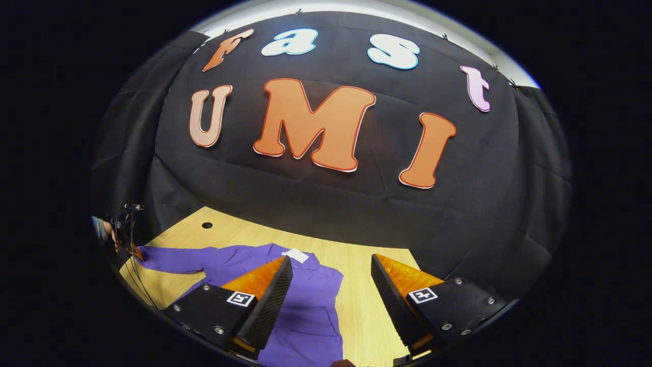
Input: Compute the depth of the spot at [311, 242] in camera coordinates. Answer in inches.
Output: Approximately 27.1 in
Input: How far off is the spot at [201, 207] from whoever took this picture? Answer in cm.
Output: Approximately 70.6 cm
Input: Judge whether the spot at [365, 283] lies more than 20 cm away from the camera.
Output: Yes
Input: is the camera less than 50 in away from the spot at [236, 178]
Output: Yes
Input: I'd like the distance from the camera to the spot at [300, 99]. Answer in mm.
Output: Approximately 436 mm
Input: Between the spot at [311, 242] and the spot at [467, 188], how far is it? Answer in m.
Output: Approximately 0.741 m
